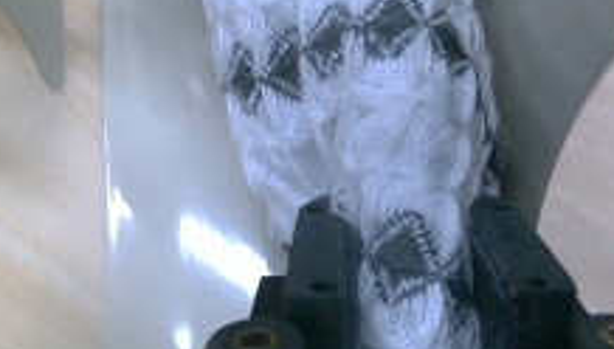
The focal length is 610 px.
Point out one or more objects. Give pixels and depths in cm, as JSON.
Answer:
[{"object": "white knitted cloth", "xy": [345, 52], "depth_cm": 9.6}]

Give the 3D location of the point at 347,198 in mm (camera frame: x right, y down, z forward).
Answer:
(6, 4, 94)

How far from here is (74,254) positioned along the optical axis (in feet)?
0.456

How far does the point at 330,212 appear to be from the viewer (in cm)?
9.8

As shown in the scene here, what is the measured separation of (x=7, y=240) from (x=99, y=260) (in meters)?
0.022

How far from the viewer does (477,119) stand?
9.4cm

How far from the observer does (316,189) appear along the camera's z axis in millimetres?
108

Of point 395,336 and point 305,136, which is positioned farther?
point 305,136

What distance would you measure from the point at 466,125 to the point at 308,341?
1.60 inches

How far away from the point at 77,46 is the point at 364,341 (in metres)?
0.121

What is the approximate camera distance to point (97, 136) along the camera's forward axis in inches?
6.03

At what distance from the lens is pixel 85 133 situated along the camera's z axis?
154mm

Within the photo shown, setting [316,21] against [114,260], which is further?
[114,260]

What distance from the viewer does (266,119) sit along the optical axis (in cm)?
11.6

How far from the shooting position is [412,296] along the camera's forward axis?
0.272 feet

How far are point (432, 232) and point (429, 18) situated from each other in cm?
3.3

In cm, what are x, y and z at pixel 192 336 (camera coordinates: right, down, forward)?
(-2.4, 3.4, 12.9)

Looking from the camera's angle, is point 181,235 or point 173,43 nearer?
point 181,235
